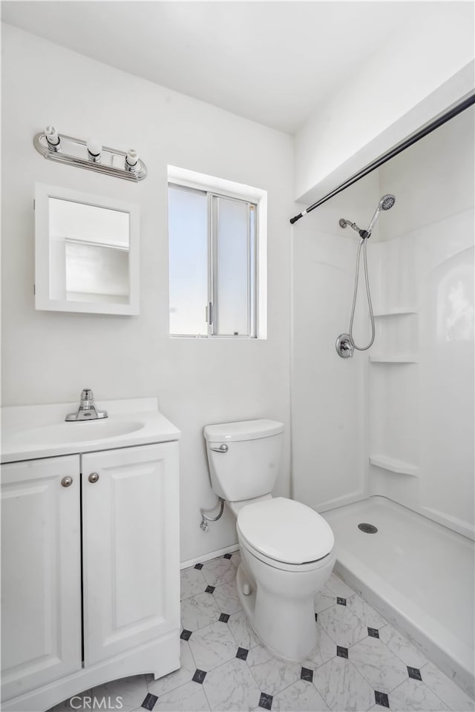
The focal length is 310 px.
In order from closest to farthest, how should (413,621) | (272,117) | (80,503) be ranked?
(80,503) → (413,621) → (272,117)

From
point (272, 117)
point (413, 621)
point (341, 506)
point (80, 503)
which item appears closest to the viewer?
point (80, 503)

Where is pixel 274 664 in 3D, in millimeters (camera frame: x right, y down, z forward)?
(134, 1126, 1120)

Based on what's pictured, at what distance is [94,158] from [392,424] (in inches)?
90.3

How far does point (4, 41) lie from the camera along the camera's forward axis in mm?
1246

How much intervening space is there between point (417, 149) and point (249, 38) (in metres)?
1.28

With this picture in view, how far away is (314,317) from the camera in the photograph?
195cm

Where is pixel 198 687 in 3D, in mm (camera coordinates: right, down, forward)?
(-132, 1124, 1041)

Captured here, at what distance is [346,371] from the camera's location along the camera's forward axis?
2.09 meters

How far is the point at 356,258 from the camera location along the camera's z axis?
208cm

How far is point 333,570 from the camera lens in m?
1.61

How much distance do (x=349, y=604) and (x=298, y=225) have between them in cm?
200

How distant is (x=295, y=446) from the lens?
190 centimetres

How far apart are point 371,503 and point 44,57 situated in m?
3.03

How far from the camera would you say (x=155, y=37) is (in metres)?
1.30

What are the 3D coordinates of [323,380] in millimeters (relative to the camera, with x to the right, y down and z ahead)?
(556, 156, 1994)

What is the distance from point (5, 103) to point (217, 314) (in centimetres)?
127

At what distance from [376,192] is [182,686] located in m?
2.84

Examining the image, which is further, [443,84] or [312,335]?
[312,335]

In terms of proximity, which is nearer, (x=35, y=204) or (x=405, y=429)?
(x=35, y=204)

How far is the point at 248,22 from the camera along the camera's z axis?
125cm

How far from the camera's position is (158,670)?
107cm

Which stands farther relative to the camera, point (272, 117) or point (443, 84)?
point (272, 117)
